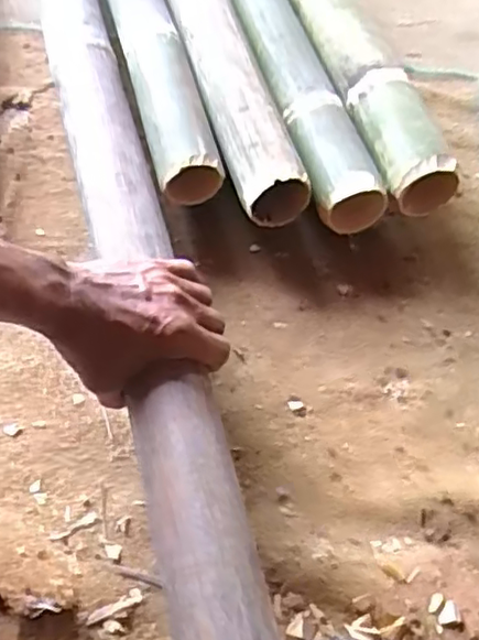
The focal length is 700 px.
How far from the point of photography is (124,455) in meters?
0.581

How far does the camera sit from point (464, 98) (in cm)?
81.0

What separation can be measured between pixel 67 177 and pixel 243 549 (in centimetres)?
42.5

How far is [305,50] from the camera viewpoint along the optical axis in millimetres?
714

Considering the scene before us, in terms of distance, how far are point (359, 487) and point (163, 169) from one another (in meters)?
0.325

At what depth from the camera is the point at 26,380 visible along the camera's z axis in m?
0.608

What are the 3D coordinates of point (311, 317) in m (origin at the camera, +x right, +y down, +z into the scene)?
(0.066, -0.002, 0.653)

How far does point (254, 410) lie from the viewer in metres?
0.608

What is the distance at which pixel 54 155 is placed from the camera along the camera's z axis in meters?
0.728

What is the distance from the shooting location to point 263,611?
44.7 centimetres

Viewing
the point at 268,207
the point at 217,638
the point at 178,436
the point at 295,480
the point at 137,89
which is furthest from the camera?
the point at 137,89

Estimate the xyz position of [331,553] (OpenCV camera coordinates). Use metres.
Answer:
(0.070, 0.177, 0.540)

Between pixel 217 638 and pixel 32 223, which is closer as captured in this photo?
pixel 217 638

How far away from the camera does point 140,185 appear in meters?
0.611

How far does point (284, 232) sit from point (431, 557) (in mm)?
312

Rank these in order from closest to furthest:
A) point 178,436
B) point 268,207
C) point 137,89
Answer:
point 178,436, point 268,207, point 137,89

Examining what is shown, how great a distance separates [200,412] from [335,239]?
0.255 metres

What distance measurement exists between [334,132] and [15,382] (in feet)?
1.220

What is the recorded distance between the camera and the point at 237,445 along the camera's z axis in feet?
1.935

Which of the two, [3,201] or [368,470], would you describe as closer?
[368,470]

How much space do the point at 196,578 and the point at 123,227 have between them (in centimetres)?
29.0

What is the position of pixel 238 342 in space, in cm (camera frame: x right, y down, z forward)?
(-0.1, 2.0, 63.4)

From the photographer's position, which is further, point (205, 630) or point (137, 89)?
point (137, 89)
